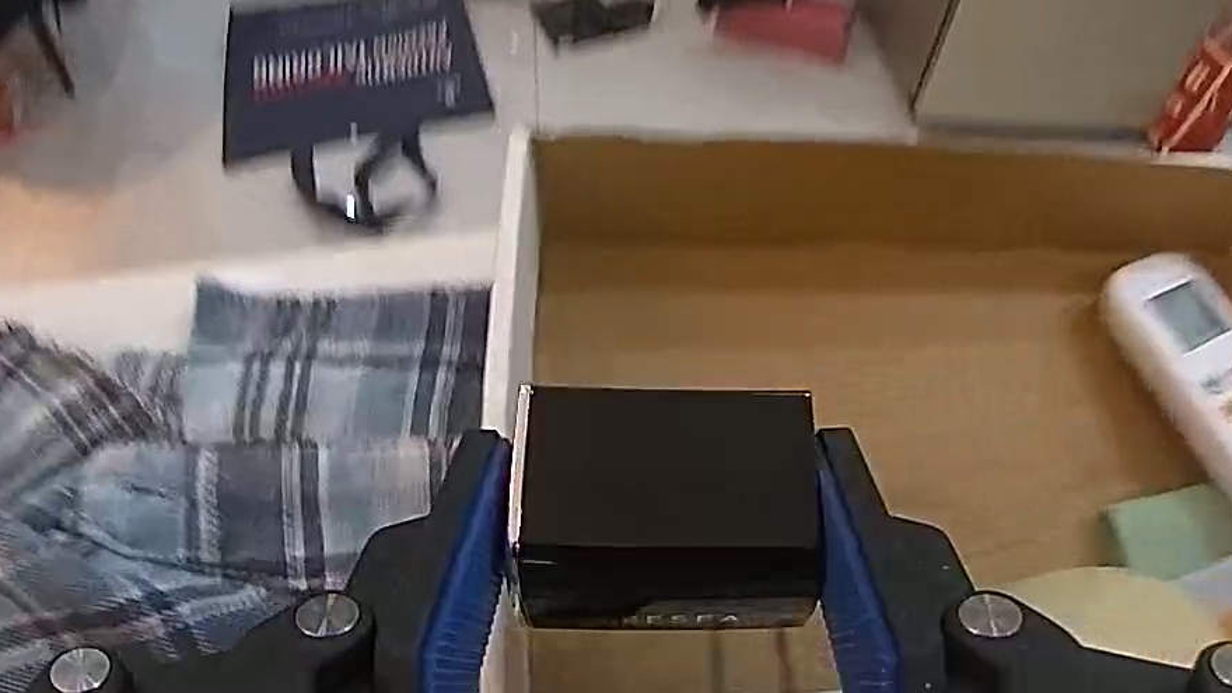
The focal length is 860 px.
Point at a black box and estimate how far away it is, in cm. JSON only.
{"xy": [661, 506], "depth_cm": 10.1}
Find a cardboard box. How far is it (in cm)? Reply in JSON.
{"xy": [926, 290], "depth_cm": 22.0}
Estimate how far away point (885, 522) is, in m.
0.093
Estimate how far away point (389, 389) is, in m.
0.191
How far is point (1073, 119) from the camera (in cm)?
141.5
